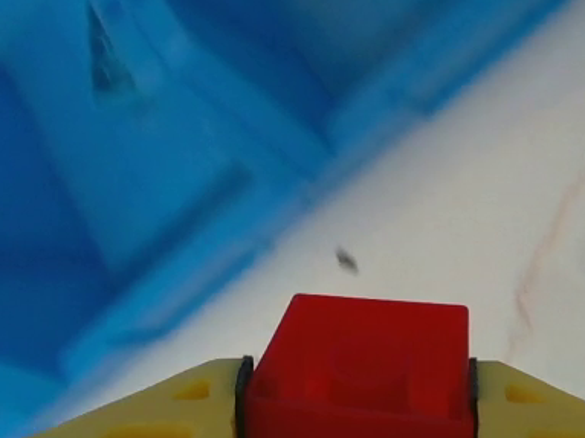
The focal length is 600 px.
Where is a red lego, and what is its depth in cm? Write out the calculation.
Position in the image: (359, 412)
Edge pixels: (245, 408), (474, 425)
Apparent size = √((474 - 245)² + (425 - 408)²) = 230 px
Real size ≈ 2.8 cm
Distance = focal length · real size / apparent size = 600 · 2.8 / 230 = 7.3 cm
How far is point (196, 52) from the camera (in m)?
0.175
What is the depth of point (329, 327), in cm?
8.6
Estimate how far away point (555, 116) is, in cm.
23.7
